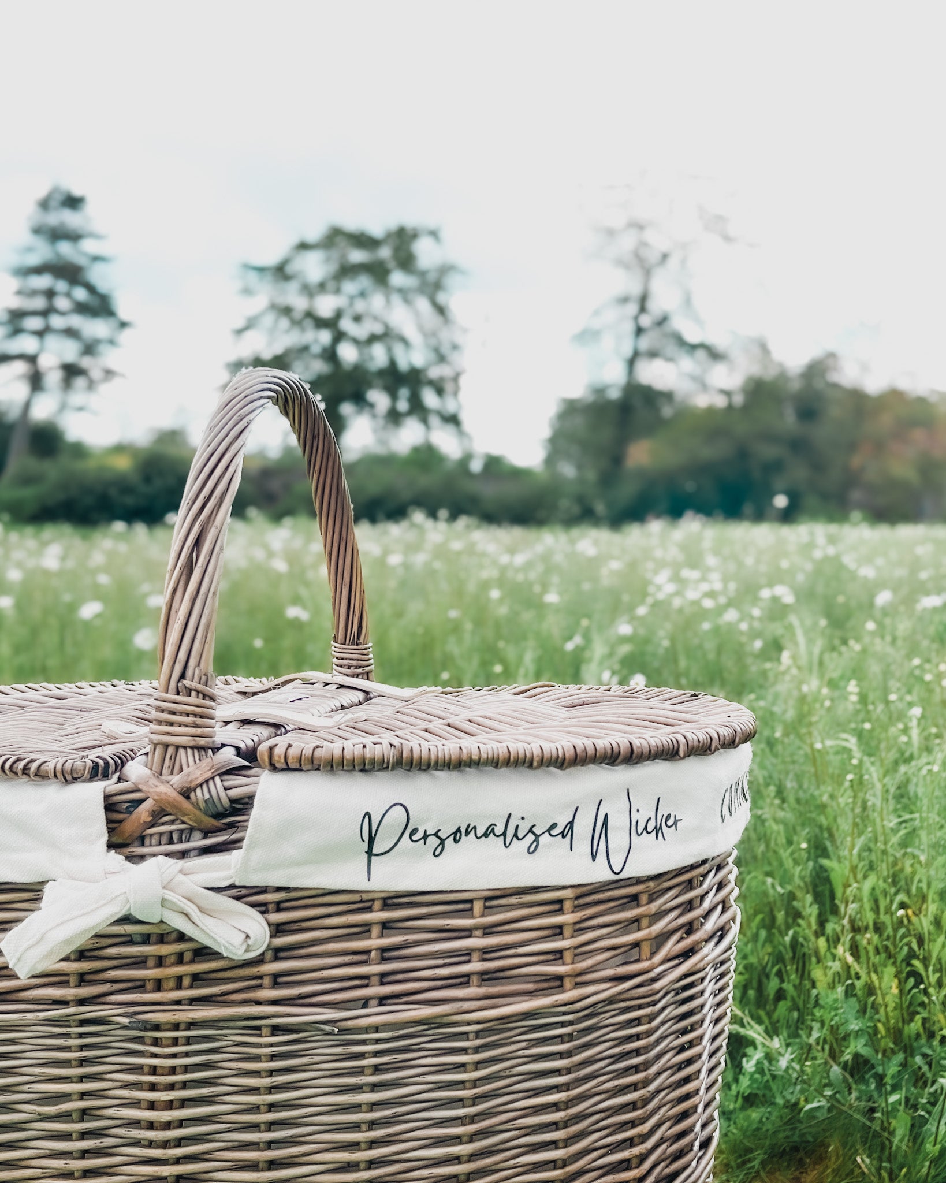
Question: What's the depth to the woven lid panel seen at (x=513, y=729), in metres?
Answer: 0.689 metres

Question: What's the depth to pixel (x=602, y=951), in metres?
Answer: 0.659 metres

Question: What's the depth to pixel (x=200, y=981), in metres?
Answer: 0.628 metres

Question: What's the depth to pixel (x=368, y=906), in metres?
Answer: 0.632 metres

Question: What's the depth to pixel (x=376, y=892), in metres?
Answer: 0.629 metres

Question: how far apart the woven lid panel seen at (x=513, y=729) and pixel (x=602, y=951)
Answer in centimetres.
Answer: 10.0 centimetres

